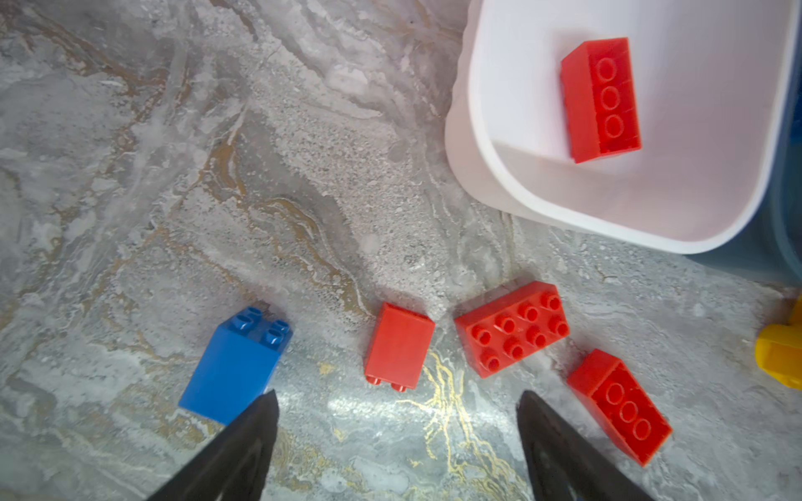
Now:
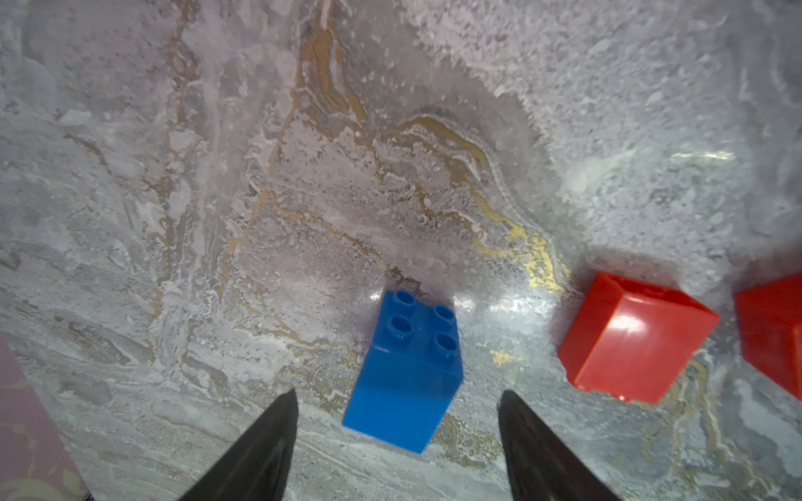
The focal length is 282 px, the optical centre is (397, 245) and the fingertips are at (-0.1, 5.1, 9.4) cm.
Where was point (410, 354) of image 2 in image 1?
[246, 337]
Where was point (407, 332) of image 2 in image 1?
[247, 322]
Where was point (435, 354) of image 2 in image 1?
[265, 339]
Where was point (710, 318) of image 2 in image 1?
[431, 324]
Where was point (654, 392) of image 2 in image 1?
[413, 380]
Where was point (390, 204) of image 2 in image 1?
[254, 247]
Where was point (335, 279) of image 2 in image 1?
[202, 299]
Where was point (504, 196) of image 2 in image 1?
[327, 250]
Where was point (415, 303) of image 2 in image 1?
[261, 314]
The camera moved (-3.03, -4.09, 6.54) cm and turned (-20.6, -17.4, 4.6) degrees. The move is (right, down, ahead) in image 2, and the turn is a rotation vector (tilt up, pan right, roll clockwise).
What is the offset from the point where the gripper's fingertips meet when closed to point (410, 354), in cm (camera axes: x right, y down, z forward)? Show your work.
Match in image 1: (246, 337)
Lens distortion: small
With the camera's turn undone = (246, 337) rotated by (20.6, 17.4, -4.6) degrees = (351, 235)
Shift in y = 235 - 354 = -119 px
Pixels from centre = 235 - 245 = -10 px
Depth = (focal length × move down - pixels from centre × move ahead) / shift = (282 × (-4.09) - (-10) × 6.54) / (-119) = (-1153.38 - (-65.4)) / (-119) = -1087.98 / (-119) = 9.1 cm
Right of the camera ≈ 0.4 cm
Down from the camera ≈ 3.3 cm
From the fingertips = (right, down, depth) - fingertips = (0.4, 3.3, 9.1) - (-0.1, 5.1, 9.4) = (0.5, -1.8, -0.3) cm
Is that point where the fingertips would close? maybe
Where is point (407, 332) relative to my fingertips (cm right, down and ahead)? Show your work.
Match in image 1: (247, 322)
Lens distortion: small
With the camera's turn undone = (247, 322) rotated by (20.6, 17.4, -4.6) degrees = (350, 223)
Shift in y = 223 - 332 = -109 px
Pixels from centre = 223 - 245 = -22 px
Depth = (focal length × move down - pixels from centre × move ahead) / shift = (282 × (-4.09) - (-22) × 6.54) / (-109) = (-1153.38 - (-143.88)) / (-109) = -1009.5 / (-109) = 9.3 cm
Right of the camera ≈ 0.3 cm
Down from the camera ≈ 2.7 cm
From the fingertips = (right, down, depth) - fingertips = (0.3, 2.7, 9.3) - (-0.1, 5.1, 9.4) = (0.4, -2.4, -0.1) cm
Is that point where the fingertips would close? no
